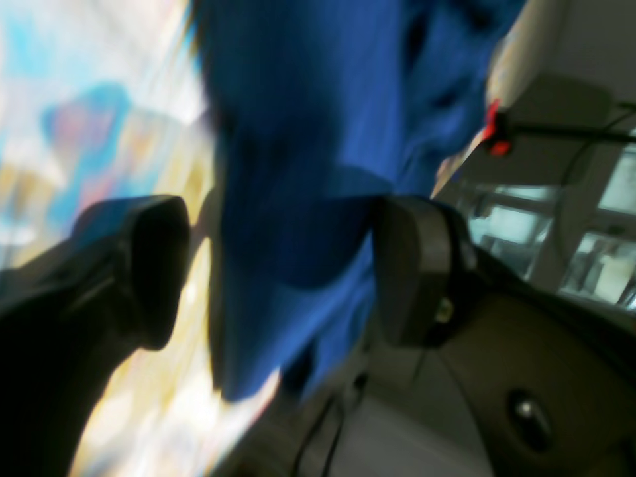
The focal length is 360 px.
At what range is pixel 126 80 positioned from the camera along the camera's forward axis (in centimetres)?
7.9

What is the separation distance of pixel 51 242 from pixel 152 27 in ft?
0.18

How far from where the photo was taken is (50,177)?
2.87 inches

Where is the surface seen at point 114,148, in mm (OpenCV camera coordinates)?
(-49, -22, 83)

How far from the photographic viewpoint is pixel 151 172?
9.3 centimetres

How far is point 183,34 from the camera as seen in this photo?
0.09 m

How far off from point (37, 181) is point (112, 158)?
1.7 cm

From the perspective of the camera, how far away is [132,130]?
0.09m

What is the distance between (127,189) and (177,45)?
3.8 centimetres

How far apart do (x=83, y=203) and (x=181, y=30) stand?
4.8 cm

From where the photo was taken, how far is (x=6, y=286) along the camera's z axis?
0.07 meters

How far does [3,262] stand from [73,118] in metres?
0.03

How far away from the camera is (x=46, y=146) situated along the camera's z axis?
0.07 m

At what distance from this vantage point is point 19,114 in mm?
65

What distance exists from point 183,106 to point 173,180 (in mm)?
20

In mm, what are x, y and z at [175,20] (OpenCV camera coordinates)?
(-34, -53, 85)

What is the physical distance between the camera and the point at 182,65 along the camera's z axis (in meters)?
0.09

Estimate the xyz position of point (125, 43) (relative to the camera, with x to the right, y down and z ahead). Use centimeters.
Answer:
(-4.3, -4.3, 7.7)
